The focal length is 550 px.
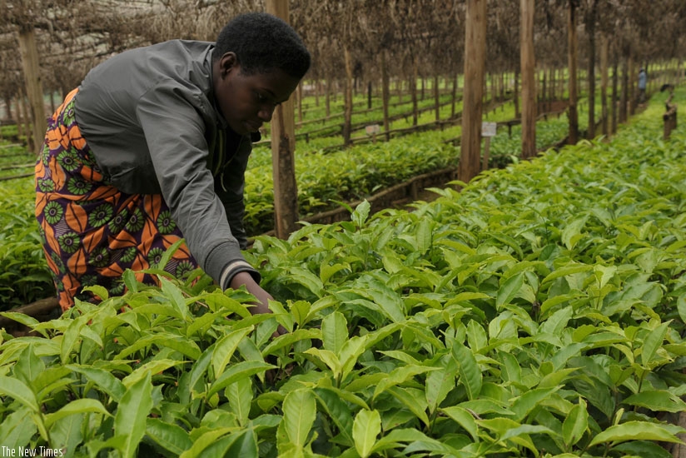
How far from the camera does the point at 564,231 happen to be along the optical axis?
2205 millimetres

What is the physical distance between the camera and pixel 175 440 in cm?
92

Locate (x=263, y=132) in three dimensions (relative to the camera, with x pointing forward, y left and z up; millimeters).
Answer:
(19672, 2863, 3463)

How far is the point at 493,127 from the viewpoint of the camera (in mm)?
7160

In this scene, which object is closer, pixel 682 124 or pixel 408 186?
pixel 408 186

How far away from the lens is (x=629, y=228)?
7.36 ft

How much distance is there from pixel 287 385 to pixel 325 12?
9.85m

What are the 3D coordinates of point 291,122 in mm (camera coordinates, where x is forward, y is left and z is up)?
(3963, 371, 770)

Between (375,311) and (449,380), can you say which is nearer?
(449,380)

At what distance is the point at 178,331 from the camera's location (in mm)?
1361

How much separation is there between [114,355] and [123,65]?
1.13 metres

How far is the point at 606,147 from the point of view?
251 inches

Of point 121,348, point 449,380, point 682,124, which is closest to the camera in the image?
point 449,380

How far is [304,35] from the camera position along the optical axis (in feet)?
39.9

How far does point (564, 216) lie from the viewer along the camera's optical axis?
8.75 ft

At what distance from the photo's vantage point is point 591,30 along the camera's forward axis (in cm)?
1184

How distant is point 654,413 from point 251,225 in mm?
4147

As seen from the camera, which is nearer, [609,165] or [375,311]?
[375,311]

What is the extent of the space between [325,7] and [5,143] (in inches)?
815

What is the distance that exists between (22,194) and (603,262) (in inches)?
212

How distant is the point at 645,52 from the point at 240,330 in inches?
1097

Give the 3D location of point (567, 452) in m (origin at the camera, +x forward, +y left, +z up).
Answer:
(1.03, -0.42, -0.42)

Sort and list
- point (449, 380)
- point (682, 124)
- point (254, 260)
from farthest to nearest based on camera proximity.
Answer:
point (682, 124), point (254, 260), point (449, 380)
